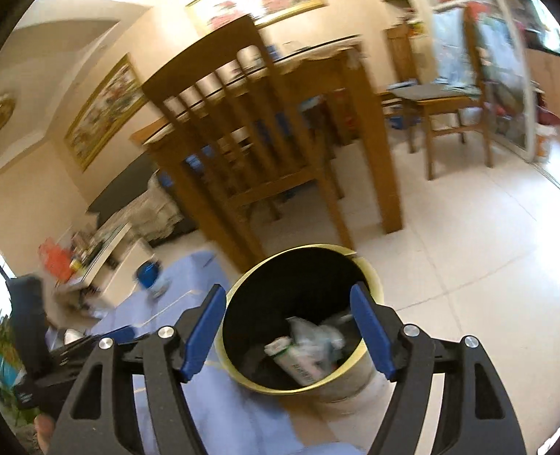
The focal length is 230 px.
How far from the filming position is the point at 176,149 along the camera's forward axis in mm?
718

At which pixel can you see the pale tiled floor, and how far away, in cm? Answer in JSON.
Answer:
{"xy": [467, 256], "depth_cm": 59.1}

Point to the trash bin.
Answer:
(307, 315)

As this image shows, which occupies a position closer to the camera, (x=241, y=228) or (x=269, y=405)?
(x=269, y=405)

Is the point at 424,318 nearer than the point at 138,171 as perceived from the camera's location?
Yes

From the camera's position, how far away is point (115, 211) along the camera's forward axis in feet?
8.12

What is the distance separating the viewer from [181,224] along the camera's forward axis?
1.71m

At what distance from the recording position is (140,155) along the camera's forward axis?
7.435ft

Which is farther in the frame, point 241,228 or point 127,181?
point 127,181

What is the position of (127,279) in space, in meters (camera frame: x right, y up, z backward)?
(-1.090, -0.367, -1.305)

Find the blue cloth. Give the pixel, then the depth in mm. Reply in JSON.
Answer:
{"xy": [230, 413], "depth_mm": 183}

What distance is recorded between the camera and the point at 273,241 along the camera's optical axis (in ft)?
3.91

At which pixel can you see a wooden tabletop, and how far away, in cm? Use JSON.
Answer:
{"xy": [314, 62], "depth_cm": 51.2}

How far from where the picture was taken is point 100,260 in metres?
1.12

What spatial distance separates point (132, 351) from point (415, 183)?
1.25 metres

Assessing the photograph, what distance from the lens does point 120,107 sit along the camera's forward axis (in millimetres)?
1891

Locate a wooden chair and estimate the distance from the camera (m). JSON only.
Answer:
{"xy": [248, 146], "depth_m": 0.671}

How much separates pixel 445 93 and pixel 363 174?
72.8 centimetres

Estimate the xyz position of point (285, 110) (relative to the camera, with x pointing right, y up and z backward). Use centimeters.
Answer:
(1.3, 33.7, -58.8)

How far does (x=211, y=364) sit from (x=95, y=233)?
3416 millimetres

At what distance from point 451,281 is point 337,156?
134.0 cm

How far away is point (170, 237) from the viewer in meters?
1.91
